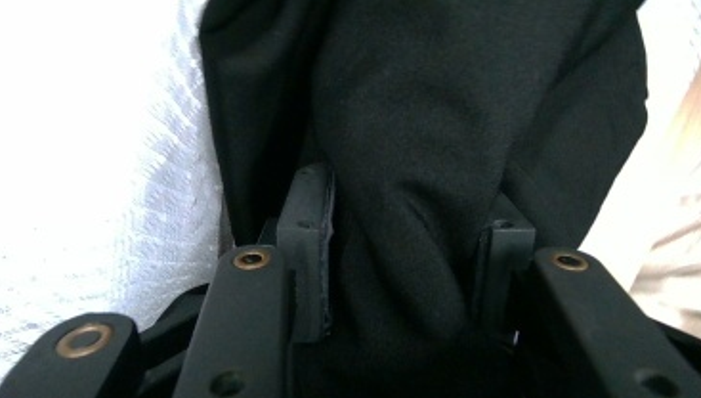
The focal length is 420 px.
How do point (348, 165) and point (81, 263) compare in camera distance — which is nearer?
point (348, 165)

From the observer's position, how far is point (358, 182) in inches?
3.16

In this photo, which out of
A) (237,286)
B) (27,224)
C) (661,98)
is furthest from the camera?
(661,98)

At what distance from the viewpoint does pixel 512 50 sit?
0.079 metres

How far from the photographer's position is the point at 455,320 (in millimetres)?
77

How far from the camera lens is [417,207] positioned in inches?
3.07

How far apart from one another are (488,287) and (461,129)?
31mm

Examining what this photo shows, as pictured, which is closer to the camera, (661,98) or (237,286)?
(237,286)

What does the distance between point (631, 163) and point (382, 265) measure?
197 mm

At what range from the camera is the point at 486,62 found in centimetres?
7.7

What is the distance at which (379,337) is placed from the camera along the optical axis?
80 millimetres

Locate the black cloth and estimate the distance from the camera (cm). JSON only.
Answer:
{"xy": [434, 90], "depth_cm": 7.8}

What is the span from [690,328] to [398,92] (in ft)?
0.845

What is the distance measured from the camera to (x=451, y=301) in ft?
0.252

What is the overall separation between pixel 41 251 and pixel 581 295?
0.529 feet

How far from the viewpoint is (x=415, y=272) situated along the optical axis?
7.7cm

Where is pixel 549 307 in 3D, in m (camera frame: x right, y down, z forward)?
(0.032, 0.017, 0.065)

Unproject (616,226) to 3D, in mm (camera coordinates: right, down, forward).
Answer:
(133, 14, 203)
